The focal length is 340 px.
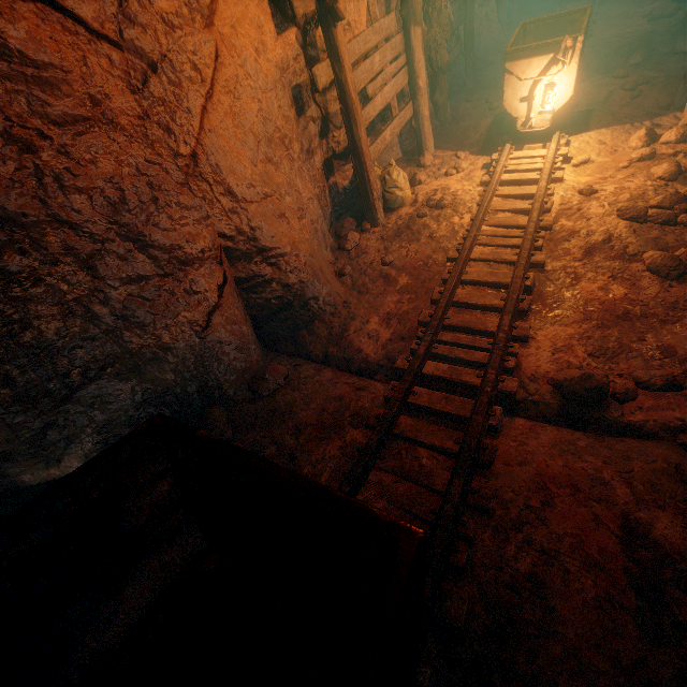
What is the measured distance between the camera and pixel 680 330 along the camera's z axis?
3.22 meters

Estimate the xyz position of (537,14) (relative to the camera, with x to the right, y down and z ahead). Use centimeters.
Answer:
(651, -1105, 1154)

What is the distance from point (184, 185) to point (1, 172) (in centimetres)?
126

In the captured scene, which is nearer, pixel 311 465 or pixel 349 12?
pixel 311 465

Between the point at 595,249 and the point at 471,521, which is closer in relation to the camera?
the point at 471,521

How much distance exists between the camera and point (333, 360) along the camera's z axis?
4293 millimetres

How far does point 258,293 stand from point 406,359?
2.01 m

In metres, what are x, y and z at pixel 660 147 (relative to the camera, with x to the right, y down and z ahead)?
(4.74, -2.93, 5.13)

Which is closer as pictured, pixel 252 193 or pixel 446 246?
pixel 252 193

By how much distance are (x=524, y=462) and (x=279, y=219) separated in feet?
12.0

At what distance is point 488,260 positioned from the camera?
14.7 feet

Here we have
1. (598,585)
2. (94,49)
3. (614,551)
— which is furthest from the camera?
(94,49)

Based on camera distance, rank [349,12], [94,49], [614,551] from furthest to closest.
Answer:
1. [349,12]
2. [94,49]
3. [614,551]

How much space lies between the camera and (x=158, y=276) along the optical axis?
321cm

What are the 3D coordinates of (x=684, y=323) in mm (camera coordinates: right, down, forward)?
(3234, -188, 3260)

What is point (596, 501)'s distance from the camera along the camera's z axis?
233 centimetres

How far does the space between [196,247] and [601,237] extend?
4.68 m

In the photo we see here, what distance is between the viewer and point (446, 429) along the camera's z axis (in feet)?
9.61

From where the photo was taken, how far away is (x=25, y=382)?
8.93ft

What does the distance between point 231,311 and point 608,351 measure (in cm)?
378

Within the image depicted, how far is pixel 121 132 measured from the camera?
2.77 metres

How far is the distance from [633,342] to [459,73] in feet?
30.6

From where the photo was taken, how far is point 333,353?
4332 mm
